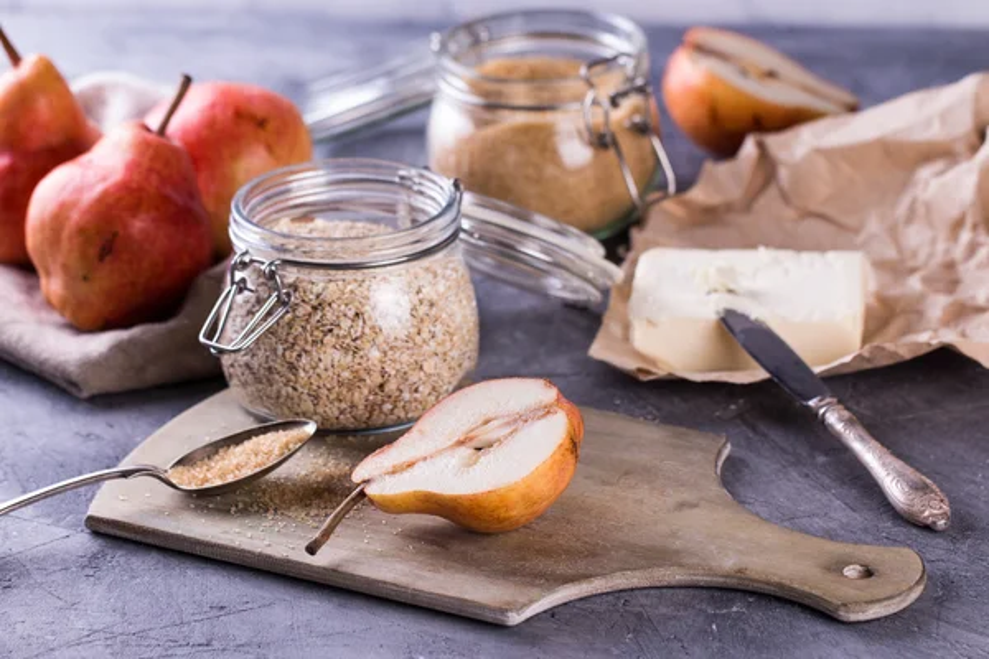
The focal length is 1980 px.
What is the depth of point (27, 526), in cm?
77.1
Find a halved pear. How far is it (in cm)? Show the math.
Pixel: (480, 457)
Edges: (365, 491), (582, 425)
Size in pixels = √((582 − 365)² + (491 − 425)²) = 227 px
Physical size ≈ 8.5 cm
Depth = focal length × physical size ÷ size in pixels = 1980 × 8.5 ÷ 227 = 74.1 cm
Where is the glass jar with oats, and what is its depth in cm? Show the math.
Pixel: (374, 289)
Edges: (200, 335), (592, 239)
Size in pixels = √((592 − 200)² + (335 − 239)²) = 404 px
Physical size ≈ 16.4 cm
Depth = focal length × physical size ÷ size in pixels = 1980 × 16.4 ÷ 404 = 80.4 cm
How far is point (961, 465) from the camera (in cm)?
80.4
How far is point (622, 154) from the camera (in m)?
0.956
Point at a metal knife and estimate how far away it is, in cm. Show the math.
Pixel: (841, 422)
Edges: (726, 308), (946, 528)
Size in pixels = √((946 − 726)² + (528 − 308)²) = 311 px
Physical size ≈ 12.6 cm
Depth = focal length × physical size ÷ size in pixels = 1980 × 12.6 ÷ 311 = 80.2 cm
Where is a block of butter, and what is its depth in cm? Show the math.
Pixel: (750, 290)
Edges: (628, 310), (864, 299)
Size in pixels = √((864 − 628)² + (310 − 299)²) = 236 px
Physical size ≈ 10.4 cm
Depth = focal length × physical size ÷ size in pixels = 1980 × 10.4 ÷ 236 = 87.3 cm
